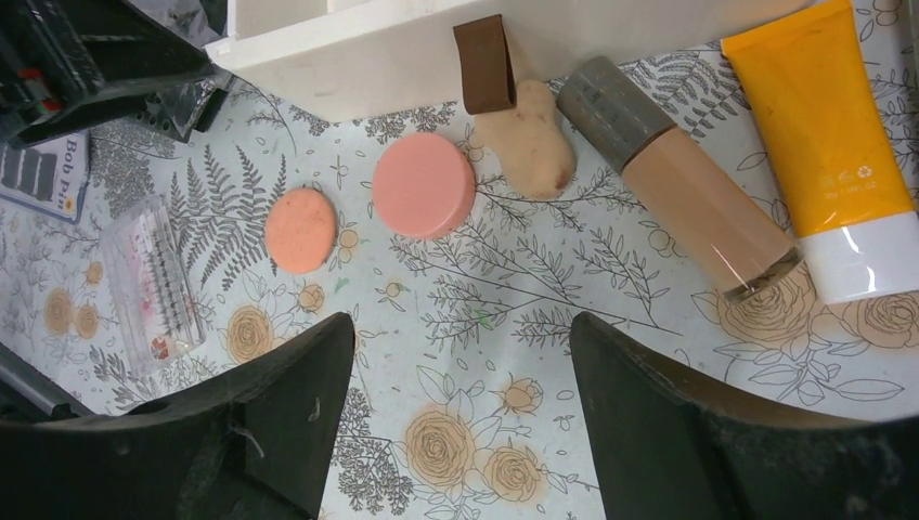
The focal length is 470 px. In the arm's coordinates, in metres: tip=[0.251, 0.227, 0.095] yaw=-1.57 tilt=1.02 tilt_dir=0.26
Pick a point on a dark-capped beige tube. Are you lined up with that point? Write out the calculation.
Dark-capped beige tube: pixel (677, 179)
Going straight down, the gripper lands at: (535, 317)
Error right in the picture ≈ 0.066 m
Error up in the picture ≈ 0.054 m
Picture right, in the arm's axes = (cos(yaw), sin(yaw)) = (cos(-1.57), sin(-1.57)) = (0.001, -1.000)
Picture up, in the arm's axes = (-sin(yaw), cos(yaw)) = (1.000, 0.001)
Move = error right × picture right + error up × picture up = 0.066 × (0.001, -1.000) + 0.054 × (1.000, 0.001) = (0.054, -0.066) m
Goal = tip + move = (0.251, 0.227) + (0.054, -0.066) = (0.305, 0.161) m
Length of the move = √(0.054² + (-0.066)²) = 0.085 m
Lined up (within 0.02 m)? 0.085 ≥ 0.02, so no
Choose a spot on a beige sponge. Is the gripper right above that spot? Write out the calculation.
Beige sponge: pixel (526, 141)
Going straight down, the gripper lands at: (535, 317)
Error right in the picture ≈ 0.007 m
Error up in the picture ≈ 0.076 m
Picture right, in the arm's axes = (cos(yaw), sin(yaw)) = (cos(-1.57), sin(-1.57)) = (0.001, -1.000)
Picture up, in the arm's axes = (-sin(yaw), cos(yaw)) = (1.000, 0.001)
Move = error right × picture right + error up × picture up = 0.007 × (0.001, -1.000) + 0.076 × (1.000, 0.001) = (0.076, -0.007) m
Goal = tip + move = (0.251, 0.227) + (0.076, -0.007) = (0.327, 0.220) m
Length of the move = √(0.076² + (-0.007)²) = 0.076 m
Lined up (within 0.02 m)? 0.076 ≥ 0.02, so no
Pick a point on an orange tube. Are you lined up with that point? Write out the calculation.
Orange tube: pixel (835, 141)
Going straight down, the gripper lands at: (535, 317)
Error right in the picture ≈ 0.121 m
Error up in the picture ≈ 0.065 m
Picture right, in the arm's axes = (cos(yaw), sin(yaw)) = (cos(-1.57), sin(-1.57)) = (0.001, -1.000)
Picture up, in the arm's axes = (-sin(yaw), cos(yaw)) = (1.000, 0.001)
Move = error right × picture right + error up × picture up = 0.121 × (0.001, -1.000) + 0.065 × (1.000, 0.001) = (0.065, -0.121) m
Goal = tip + move = (0.251, 0.227) + (0.065, -0.121) = (0.316, 0.106) m
Length of the move = √(0.065² + (-0.121)²) = 0.137 m
Lined up (within 0.02 m)? 0.137 ≥ 0.02, so no
